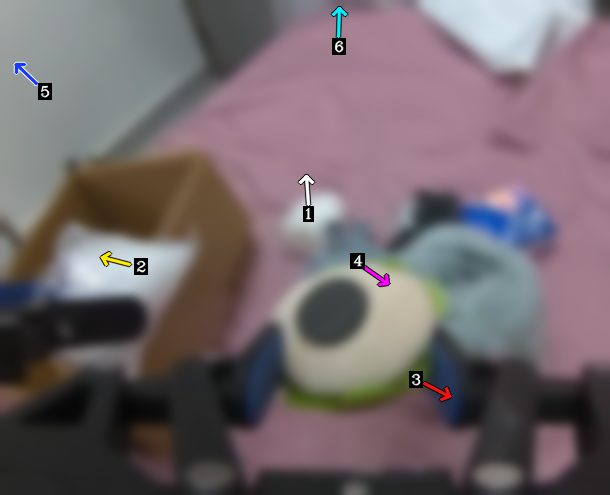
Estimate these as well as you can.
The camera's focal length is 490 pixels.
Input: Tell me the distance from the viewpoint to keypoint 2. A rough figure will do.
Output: 211 millimeters
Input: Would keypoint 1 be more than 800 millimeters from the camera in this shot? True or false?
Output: False
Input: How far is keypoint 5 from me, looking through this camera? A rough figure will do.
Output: 1156 millimeters
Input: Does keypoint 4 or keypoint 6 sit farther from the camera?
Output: Keypoint 6
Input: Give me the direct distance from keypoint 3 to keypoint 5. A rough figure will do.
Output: 1469 millimeters
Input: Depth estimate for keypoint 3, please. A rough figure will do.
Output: 102 millimeters
